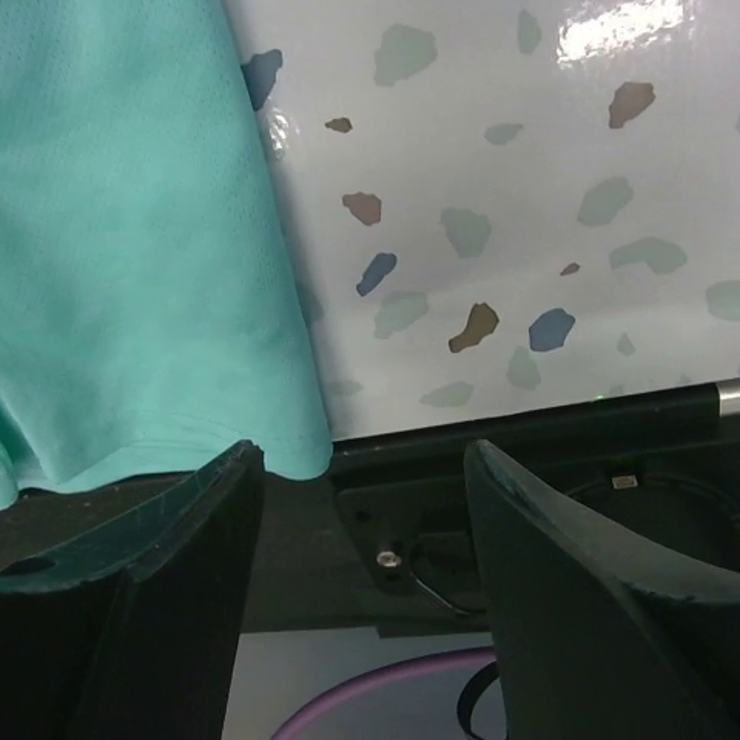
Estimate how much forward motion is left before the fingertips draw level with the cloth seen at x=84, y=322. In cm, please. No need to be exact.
6 centimeters
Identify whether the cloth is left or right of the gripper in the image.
left
